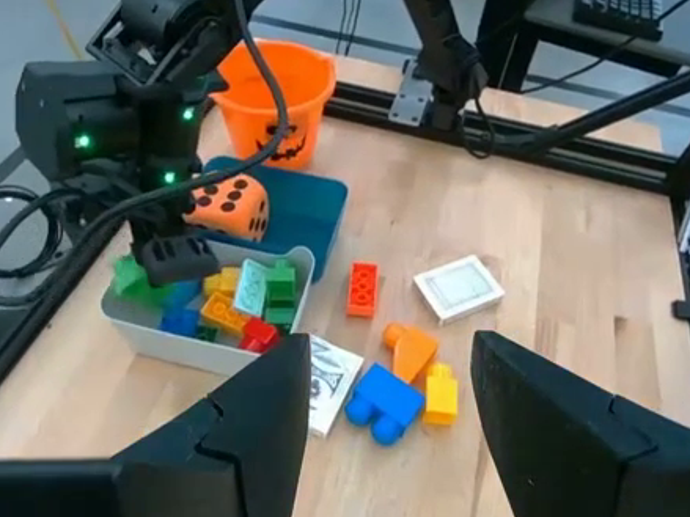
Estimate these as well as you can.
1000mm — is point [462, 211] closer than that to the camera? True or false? true
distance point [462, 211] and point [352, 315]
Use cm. Around 23.6cm.
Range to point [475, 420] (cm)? Close to 52.8cm.
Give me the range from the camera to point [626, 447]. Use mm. 60mm or so.
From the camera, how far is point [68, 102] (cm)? Roughly 32.7cm.
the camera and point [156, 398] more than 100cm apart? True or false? false
